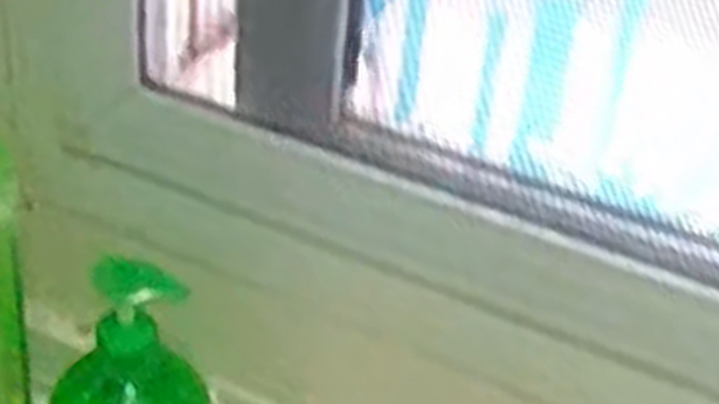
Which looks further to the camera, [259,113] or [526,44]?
[259,113]

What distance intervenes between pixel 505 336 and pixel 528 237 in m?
0.061

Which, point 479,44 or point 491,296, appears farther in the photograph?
point 491,296

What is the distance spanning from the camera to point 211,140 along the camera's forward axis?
2.196 ft

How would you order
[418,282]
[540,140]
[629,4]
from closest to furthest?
[629,4] < [540,140] < [418,282]

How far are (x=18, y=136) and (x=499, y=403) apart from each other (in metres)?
0.278

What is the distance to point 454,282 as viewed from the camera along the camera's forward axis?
0.667 meters

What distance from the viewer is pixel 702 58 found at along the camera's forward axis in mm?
552

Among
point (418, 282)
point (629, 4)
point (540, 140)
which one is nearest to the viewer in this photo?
point (629, 4)

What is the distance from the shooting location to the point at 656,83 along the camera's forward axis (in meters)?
0.566

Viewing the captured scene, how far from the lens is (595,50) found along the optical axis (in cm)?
57.1

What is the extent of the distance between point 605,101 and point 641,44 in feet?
0.106

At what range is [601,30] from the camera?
56.5cm

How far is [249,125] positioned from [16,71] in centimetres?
16.4

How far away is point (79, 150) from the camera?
0.701 m

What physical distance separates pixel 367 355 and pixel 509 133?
0.500 ft

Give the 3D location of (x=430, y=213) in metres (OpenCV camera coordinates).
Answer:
(0.033, 0.005, 0.651)

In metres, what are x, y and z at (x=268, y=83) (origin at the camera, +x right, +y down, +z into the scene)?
(-0.042, -0.055, 0.649)

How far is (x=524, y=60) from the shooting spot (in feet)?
1.943

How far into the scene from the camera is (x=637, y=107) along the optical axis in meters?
0.576

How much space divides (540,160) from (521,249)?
50mm

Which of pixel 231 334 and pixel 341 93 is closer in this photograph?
pixel 341 93

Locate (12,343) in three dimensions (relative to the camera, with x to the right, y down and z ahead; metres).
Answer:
(-0.184, 0.076, 0.727)
